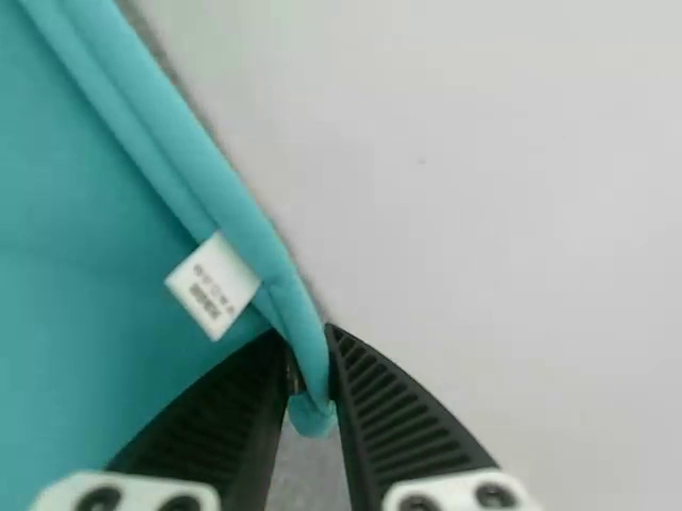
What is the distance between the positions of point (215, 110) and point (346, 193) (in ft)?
0.353

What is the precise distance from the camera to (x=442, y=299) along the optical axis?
382 mm

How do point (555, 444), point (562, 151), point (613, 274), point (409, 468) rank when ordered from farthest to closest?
point (555, 444), point (613, 274), point (562, 151), point (409, 468)

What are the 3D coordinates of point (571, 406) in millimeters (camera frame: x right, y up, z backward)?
(189, -129, -413)

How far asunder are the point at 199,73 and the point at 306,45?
8.0 centimetres

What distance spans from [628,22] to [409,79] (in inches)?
4.47

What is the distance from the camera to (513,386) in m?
0.418

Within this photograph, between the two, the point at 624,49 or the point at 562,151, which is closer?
the point at 624,49

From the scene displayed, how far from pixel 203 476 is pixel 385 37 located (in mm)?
257

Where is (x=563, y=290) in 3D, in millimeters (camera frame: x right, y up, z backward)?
(151, -24, -343)

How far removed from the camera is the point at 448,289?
374 mm

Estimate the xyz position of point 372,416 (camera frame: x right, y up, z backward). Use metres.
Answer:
(0.004, -0.032, -0.096)

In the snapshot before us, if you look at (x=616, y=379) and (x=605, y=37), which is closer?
(x=605, y=37)

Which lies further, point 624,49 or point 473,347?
point 473,347

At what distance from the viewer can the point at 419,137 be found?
30.6 centimetres

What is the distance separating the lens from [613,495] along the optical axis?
473 mm

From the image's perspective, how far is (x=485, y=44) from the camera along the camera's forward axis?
10.31 inches

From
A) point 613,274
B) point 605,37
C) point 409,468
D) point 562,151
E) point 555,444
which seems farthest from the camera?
point 555,444

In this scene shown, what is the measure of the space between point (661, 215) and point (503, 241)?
9.3 centimetres

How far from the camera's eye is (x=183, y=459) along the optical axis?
0.271ft

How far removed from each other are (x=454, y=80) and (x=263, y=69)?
0.121 m

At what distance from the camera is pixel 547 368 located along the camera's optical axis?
0.394 m

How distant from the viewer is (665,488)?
444 millimetres
